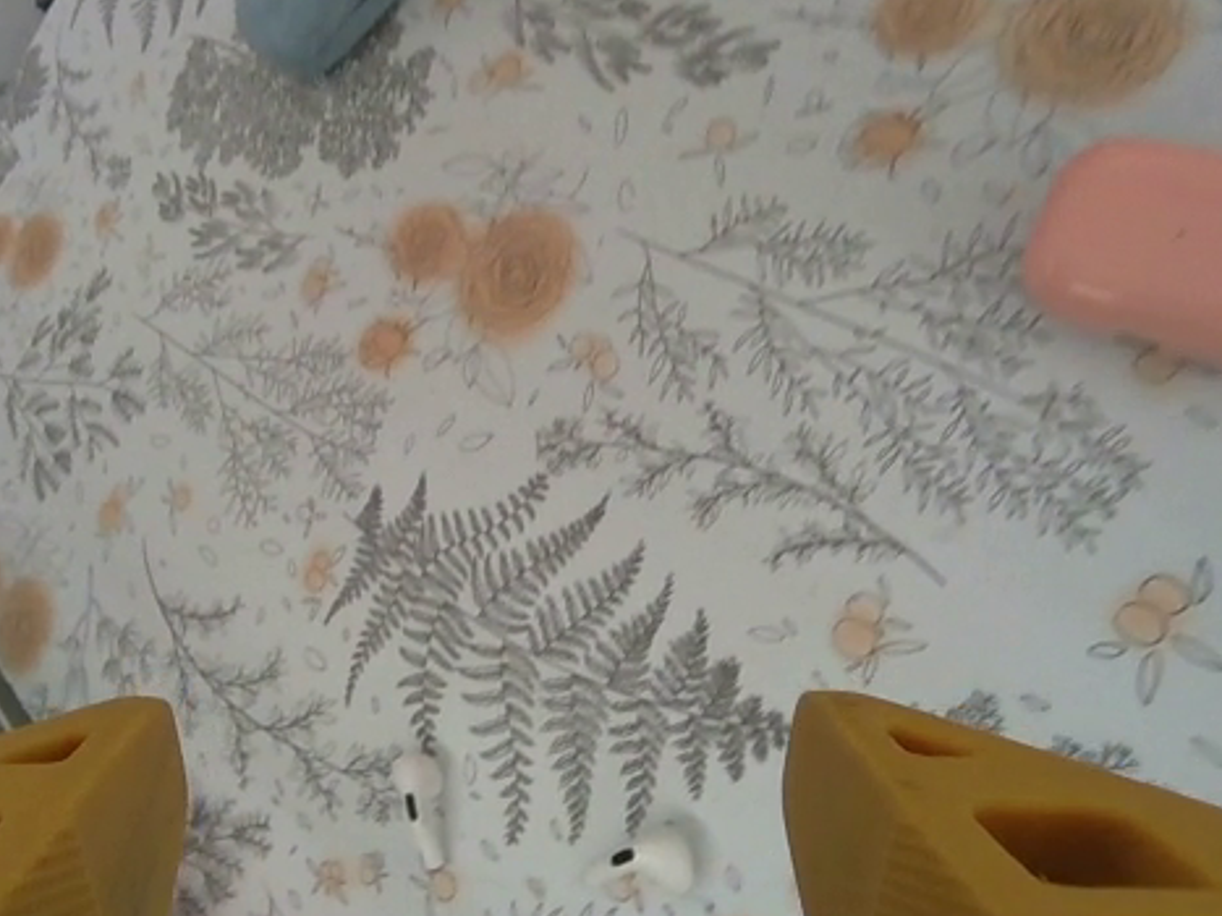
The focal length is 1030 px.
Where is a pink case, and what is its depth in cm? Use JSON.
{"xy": [1170, 249], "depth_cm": 22.1}
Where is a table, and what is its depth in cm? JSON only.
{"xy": [686, 399], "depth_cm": 29.7}
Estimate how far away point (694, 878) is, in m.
0.263
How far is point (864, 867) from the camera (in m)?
0.077
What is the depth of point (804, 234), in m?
0.290
